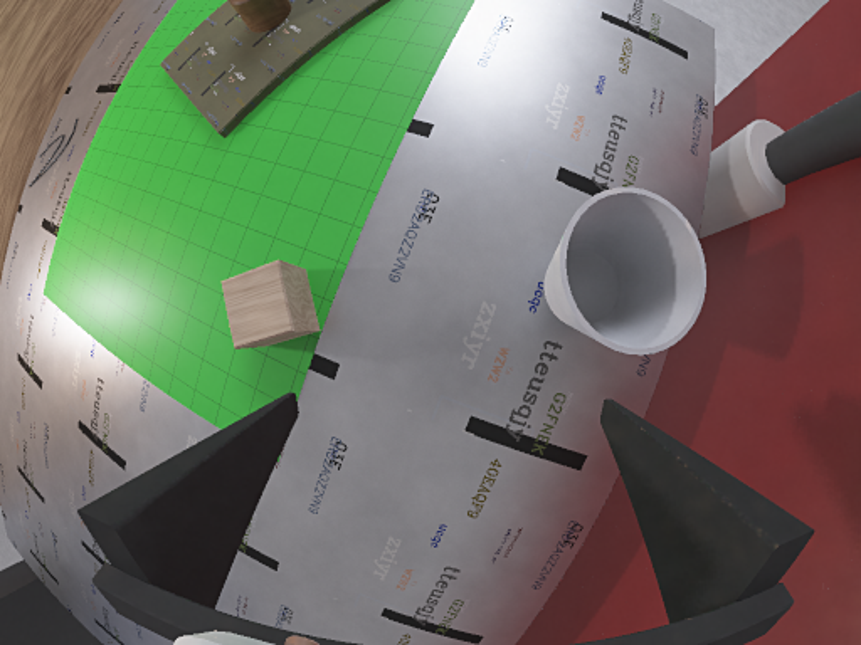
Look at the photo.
Tell me whether the cube sits left of the fingers. Return JSON.
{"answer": true}

Is the gap between the fingertips and the cylinder smaller than 19 centimeters? Return JSON.
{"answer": false}

Which horizontal and vertical shift centers the end effector on the cup, in cm? A rough figure will do. Return JSON. Use signs: + is right and down.
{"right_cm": 12, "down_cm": -2}

How much lateral travel brings the tool tip in line with the book, in cm? A rough figure will do. Return JSON. Positive means right.
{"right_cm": -19}

